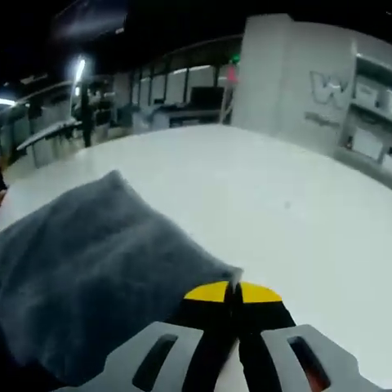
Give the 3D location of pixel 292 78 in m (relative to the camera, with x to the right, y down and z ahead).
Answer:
(1.224, -1.664, 1.725)

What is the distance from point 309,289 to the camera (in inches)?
5.43

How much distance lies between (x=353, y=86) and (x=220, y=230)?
197.3cm

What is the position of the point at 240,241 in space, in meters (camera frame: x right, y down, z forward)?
(0.055, 0.058, 0.206)

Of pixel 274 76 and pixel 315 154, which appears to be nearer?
pixel 315 154

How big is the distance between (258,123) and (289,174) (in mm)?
2227

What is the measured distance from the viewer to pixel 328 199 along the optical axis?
0.298 m

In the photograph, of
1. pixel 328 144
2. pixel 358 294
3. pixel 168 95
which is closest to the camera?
pixel 358 294

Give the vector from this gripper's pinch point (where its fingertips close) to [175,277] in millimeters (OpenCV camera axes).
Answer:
(-54, 15, 30)

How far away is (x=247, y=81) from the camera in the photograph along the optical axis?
6.851ft

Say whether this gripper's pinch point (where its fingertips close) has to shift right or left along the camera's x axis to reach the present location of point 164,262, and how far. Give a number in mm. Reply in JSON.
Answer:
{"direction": "left", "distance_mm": 67}

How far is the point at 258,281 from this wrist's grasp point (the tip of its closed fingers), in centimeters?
5.4

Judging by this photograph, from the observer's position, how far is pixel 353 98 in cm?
99.3

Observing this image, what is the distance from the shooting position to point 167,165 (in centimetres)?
40.7

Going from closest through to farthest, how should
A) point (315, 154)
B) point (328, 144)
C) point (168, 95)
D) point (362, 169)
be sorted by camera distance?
point (315, 154) < point (362, 169) < point (328, 144) < point (168, 95)

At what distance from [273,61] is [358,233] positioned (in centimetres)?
257.1

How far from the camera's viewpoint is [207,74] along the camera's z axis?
3158mm

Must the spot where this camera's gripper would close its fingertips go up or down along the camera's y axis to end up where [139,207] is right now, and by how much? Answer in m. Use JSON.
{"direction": "up", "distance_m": 0.045}

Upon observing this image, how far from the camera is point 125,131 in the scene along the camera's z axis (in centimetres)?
397.7

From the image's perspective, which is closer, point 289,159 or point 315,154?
point 289,159

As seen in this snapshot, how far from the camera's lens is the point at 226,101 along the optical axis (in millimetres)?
2328

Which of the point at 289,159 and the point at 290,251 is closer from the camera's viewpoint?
the point at 290,251

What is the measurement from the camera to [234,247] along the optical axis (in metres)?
0.199

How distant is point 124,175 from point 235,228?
10.74 inches

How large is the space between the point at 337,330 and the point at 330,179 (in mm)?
440

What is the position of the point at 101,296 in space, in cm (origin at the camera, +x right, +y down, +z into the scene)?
(-9.1, 8.8, 12.3)

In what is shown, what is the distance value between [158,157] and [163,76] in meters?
4.975
